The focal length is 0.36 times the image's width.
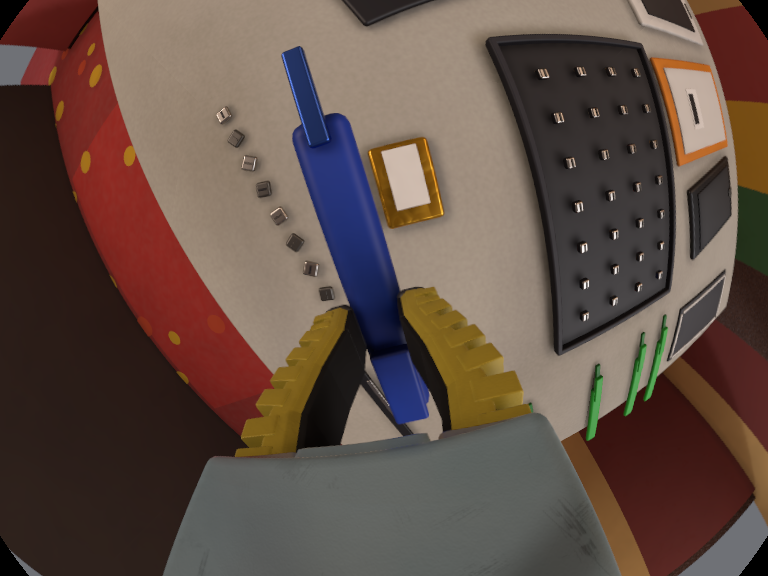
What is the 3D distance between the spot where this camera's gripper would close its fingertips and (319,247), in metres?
0.13

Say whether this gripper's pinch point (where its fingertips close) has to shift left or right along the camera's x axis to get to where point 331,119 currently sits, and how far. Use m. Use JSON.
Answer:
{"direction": "left", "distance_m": 0.021}

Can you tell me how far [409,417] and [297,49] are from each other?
0.21 m

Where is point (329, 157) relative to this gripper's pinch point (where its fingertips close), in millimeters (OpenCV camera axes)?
(-22, -75, -31)

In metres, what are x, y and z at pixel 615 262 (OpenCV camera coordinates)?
(0.270, -0.030, 0.241)

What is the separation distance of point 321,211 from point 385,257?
3.7 centimetres

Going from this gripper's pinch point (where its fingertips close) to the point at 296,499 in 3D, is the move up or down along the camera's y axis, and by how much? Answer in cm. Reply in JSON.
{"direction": "down", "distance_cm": 1.9}

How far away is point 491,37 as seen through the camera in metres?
0.15

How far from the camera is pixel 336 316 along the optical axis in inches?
5.04

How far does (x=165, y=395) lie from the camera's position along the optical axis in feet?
3.64

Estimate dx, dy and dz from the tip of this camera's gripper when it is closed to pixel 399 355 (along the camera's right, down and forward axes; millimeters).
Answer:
(10, 16, 1)

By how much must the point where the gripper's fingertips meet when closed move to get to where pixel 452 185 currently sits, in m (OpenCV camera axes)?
(0.060, -0.106, 0.079)

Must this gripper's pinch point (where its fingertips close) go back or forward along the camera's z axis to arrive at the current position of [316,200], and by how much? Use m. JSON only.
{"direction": "back", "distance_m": 0.023}

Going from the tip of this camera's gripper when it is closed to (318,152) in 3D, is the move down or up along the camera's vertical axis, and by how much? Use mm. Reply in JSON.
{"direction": "up", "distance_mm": 78}

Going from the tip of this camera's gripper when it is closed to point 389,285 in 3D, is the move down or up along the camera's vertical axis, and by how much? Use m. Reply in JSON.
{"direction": "up", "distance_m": 0.020}

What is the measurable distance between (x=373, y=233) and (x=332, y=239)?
1.9cm

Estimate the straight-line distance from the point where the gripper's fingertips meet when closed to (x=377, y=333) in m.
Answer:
0.007

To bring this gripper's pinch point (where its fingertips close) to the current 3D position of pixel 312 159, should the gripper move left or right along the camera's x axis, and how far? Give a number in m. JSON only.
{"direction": "left", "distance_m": 0.029}

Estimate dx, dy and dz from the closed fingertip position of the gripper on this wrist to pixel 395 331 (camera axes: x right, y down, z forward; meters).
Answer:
(0.008, 0.004, 0.004)

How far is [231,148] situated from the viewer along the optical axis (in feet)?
0.65
